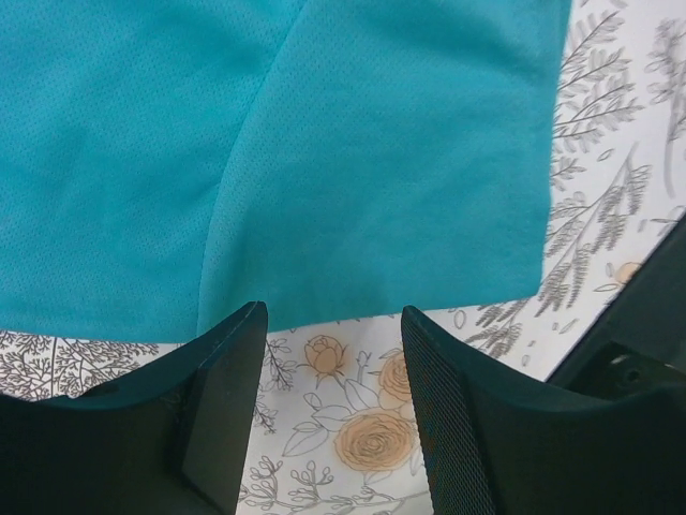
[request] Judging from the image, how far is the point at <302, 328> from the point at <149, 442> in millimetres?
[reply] 118
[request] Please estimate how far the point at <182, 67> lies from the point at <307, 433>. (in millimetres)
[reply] 161
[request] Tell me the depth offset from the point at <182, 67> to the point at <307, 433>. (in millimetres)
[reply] 64
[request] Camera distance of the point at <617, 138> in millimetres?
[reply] 155
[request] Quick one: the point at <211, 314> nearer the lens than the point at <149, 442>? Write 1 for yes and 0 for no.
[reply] 0
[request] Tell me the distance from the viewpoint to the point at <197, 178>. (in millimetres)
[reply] 147
